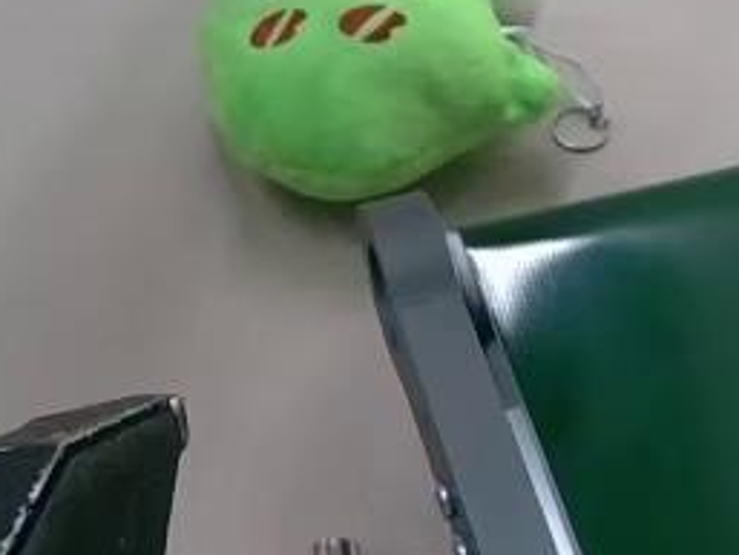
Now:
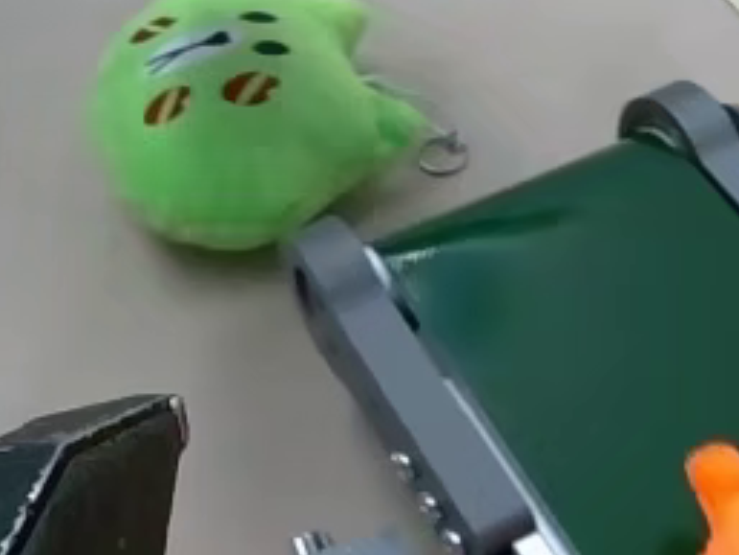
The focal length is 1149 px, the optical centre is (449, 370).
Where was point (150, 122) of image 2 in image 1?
[257, 44]
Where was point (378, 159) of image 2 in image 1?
[504, 124]
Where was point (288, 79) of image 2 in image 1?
[417, 18]
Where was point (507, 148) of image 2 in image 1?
[659, 130]
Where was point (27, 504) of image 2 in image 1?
on the gripper
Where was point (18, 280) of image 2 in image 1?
[97, 193]
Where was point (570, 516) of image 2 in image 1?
out of view
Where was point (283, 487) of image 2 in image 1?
[324, 476]
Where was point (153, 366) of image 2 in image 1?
[215, 321]
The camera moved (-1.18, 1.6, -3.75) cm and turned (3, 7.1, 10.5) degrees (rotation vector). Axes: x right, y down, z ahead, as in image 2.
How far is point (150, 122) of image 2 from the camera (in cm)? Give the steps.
Match in image 1: (257, 44)
Lens distortion: small
Corrected for the turn = (257, 44) rotated by (-3, -7.1, -10.5) degrees = (58, 153)
Shift in x = 58 - 150 = -92 px
Pixels from centre = 58 - 449 = -391 px
Depth = (focal length × move right - pixels from centre × move ahead) / shift = (1149 × (-1.18) - (-391) × (-3.75)) / (-92) = (-1355.82 - 1466.25) / (-92) = -2822.07 / (-92) = 30.7 cm
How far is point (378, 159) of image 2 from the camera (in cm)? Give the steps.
Match in image 1: (504, 124)
Lens distortion: small
Corrected for the turn = (504, 124) rotated by (-3, -7.1, -10.5) degrees = (322, 192)
Shift in x = 322 - 378 = -56 px
Pixels from centre = 322 - 449 = -127 px
Depth = (focal length × move right - pixels from centre × move ahead) / shift = (1149 × (-1.18) - (-127) × (-3.75)) / (-56) = (-1355.82 - 476.25) / (-56) = -1832.07 / (-56) = 32.7 cm
